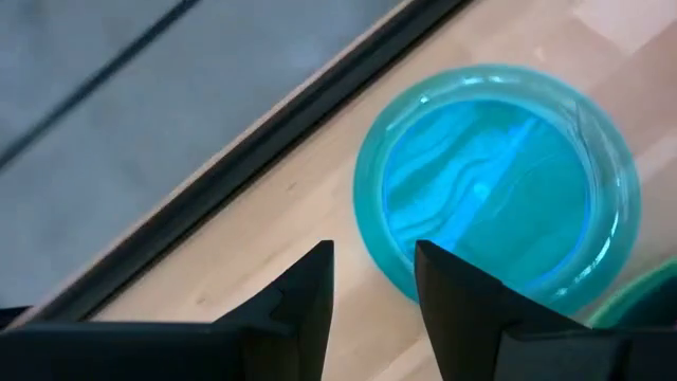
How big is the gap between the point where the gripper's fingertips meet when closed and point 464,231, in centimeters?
11.9

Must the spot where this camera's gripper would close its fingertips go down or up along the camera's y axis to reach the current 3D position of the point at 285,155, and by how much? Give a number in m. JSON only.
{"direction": "up", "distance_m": 0.047}

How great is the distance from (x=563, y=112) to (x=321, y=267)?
210 mm

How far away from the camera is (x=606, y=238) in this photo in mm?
195

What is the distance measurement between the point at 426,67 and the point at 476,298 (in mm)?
212

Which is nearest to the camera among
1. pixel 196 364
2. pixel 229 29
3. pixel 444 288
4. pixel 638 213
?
pixel 196 364

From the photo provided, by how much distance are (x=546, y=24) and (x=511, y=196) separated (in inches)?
5.00

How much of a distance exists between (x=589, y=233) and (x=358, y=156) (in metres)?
0.147

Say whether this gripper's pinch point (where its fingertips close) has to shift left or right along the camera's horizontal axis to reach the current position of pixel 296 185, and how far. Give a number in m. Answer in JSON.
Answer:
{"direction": "left", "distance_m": 0.042}

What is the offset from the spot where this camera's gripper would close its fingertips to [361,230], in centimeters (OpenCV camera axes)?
(0.3, 0.4, 11.3)

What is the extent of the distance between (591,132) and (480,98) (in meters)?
0.070

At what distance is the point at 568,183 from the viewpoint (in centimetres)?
20.5

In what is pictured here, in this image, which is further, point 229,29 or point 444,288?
point 229,29

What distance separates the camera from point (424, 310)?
0.095 metres

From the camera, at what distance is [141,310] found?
0.791 ft

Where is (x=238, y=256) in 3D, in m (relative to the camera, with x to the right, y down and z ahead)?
(-0.071, 0.043, 0.237)

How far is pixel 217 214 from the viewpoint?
0.814 feet

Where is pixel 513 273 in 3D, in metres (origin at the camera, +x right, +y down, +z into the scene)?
(0.100, 0.046, 0.198)

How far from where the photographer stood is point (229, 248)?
0.240m

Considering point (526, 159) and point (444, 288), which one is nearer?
point (444, 288)

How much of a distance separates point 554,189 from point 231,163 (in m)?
0.211

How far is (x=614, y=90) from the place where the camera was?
21.5 cm

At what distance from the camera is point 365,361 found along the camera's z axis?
0.671 ft

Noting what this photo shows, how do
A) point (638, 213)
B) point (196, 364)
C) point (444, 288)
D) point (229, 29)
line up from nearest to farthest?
point (196, 364)
point (444, 288)
point (638, 213)
point (229, 29)

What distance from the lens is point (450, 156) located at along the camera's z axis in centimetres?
22.3

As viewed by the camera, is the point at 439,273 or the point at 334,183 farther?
the point at 334,183

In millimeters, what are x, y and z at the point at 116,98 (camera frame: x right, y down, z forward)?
(-561, -237, 847)
